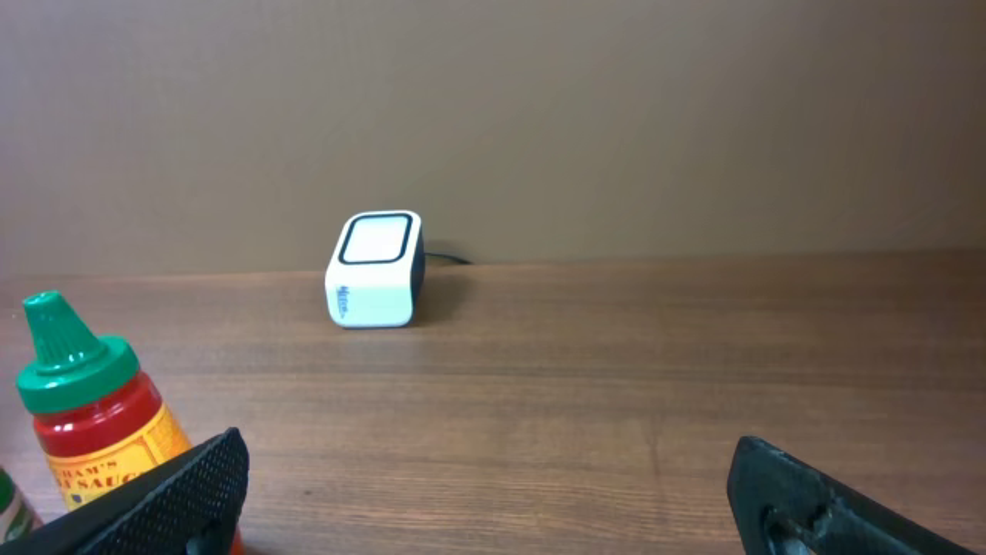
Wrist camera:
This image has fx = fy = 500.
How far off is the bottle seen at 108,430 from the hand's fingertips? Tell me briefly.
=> Around 0.192 m to the bottle seen at 108,430.
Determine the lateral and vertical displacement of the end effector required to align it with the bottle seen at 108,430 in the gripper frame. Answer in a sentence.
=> You'd move 0.157 m to the left and 0.071 m down.
